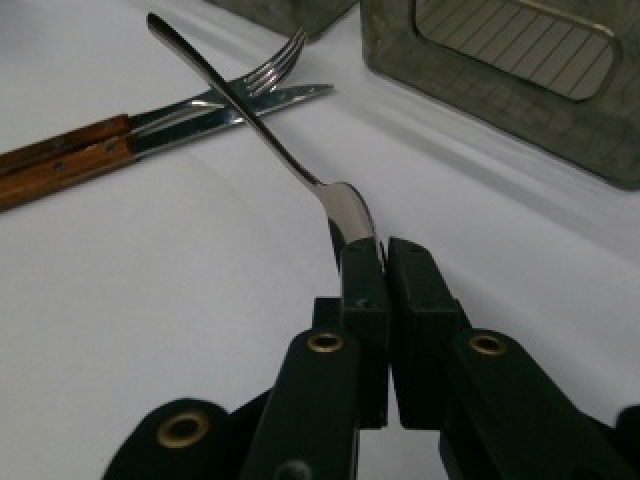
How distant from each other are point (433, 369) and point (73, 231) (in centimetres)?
19.3

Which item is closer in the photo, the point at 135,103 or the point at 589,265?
the point at 589,265

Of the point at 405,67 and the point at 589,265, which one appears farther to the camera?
the point at 405,67

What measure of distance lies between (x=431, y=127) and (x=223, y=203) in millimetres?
107

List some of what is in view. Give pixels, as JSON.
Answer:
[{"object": "spoon", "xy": [245, 107]}]

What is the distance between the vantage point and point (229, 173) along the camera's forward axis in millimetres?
213

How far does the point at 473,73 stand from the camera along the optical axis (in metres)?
0.19

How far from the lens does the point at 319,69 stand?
0.24 meters

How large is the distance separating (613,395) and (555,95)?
0.370 feet

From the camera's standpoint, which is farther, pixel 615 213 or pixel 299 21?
pixel 299 21

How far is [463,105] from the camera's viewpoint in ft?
0.68

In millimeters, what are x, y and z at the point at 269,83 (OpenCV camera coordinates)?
(-27, -85, 236)

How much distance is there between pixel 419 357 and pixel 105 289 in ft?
0.52

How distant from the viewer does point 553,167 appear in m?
0.19

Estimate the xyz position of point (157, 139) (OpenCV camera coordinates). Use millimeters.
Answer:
(-83, -52, 225)

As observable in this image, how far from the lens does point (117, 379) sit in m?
0.17

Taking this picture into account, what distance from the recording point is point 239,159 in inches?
8.53

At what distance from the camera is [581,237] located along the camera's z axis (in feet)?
0.56
